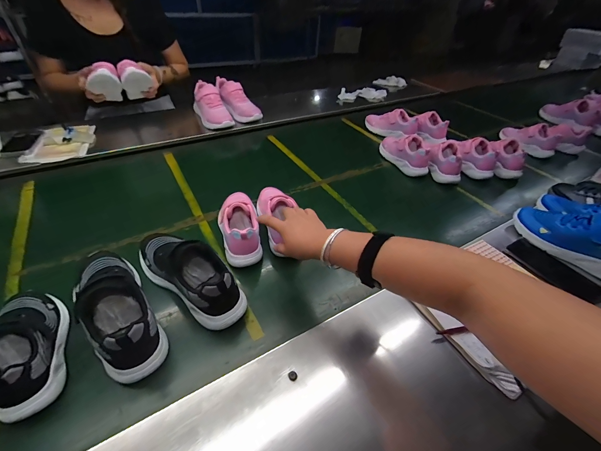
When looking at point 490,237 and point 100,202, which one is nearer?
point 490,237

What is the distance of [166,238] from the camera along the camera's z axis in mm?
551

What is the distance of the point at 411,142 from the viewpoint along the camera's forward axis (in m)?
0.846

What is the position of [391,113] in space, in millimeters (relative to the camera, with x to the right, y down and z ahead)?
(325, -398, 1005)

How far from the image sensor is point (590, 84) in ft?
5.304

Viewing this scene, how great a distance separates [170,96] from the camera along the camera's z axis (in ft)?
3.885

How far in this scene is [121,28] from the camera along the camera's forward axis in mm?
931

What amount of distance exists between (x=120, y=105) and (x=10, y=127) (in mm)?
646

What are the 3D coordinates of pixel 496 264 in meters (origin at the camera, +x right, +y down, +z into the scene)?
(0.198, 0.040, 0.284)

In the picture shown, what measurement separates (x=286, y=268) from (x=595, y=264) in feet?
2.035

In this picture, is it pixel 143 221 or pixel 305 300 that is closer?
pixel 305 300

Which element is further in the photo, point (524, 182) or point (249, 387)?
point (524, 182)

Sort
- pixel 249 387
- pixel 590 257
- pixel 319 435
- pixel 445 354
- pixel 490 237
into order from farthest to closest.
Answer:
pixel 490 237 → pixel 590 257 → pixel 445 354 → pixel 249 387 → pixel 319 435

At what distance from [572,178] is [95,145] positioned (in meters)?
1.617

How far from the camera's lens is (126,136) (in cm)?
94.0

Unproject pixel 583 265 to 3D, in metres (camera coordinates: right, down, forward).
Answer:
(0.573, 0.080, 0.570)

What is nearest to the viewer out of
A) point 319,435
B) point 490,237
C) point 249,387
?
point 319,435

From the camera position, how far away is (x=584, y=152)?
1023 millimetres

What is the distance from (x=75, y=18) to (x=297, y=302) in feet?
3.542

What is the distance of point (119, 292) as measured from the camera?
1.388 ft

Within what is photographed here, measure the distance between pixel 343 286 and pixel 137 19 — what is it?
1092mm

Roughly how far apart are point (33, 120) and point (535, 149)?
7.039 feet

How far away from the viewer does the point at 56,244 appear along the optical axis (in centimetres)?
85.2
